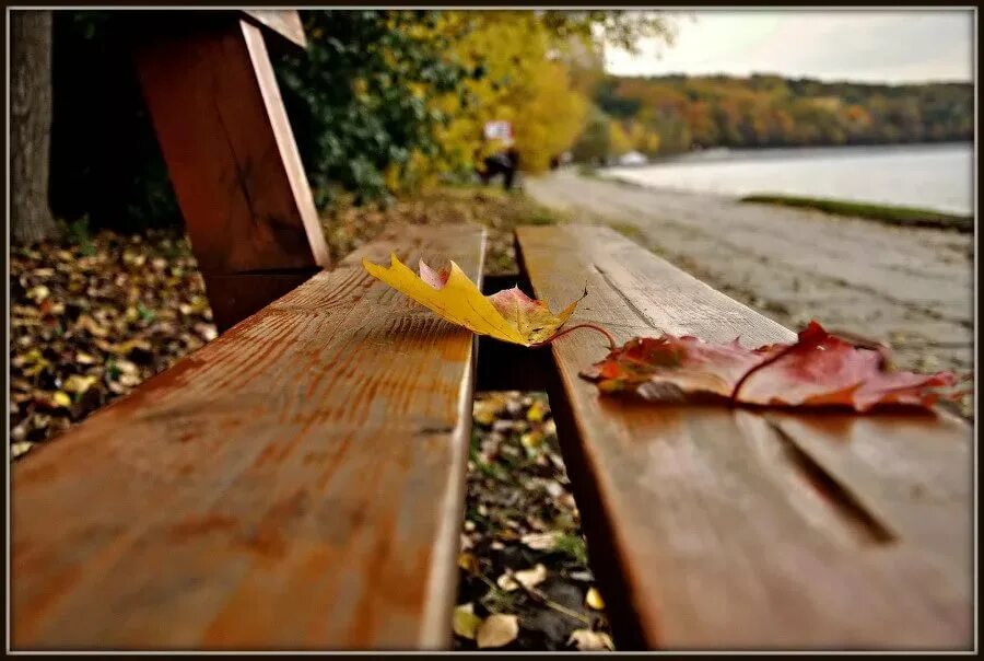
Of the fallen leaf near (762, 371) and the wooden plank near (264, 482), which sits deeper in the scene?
The fallen leaf is more distant.
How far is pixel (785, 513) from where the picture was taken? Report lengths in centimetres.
29.1 centimetres or so.
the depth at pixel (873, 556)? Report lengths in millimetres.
Somewhere near 273 millimetres.
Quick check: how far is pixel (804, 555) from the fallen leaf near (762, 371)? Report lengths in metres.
Approximately 0.120 metres.
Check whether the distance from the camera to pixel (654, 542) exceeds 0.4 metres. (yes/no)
No
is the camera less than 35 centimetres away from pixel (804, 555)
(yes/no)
Yes
